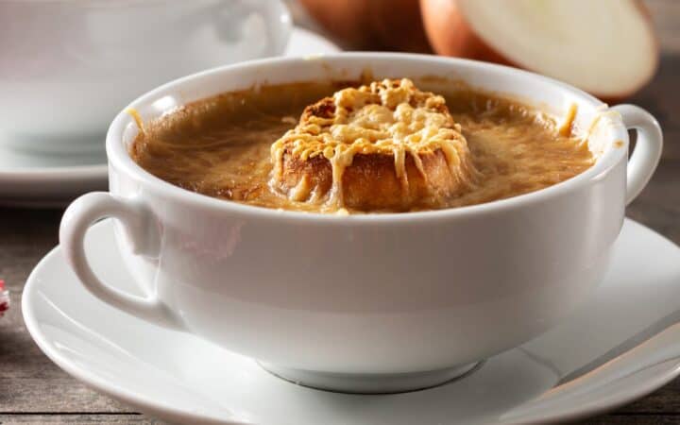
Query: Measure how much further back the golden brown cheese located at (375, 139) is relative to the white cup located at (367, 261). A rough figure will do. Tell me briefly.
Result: Something like 0.06 meters.
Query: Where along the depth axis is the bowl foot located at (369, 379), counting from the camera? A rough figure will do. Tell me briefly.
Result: 0.39 meters, roughly.
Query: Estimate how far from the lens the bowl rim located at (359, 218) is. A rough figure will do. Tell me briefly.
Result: Around 0.35 meters.
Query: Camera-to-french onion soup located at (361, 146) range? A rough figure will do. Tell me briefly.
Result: Somewhere near 0.40 meters.
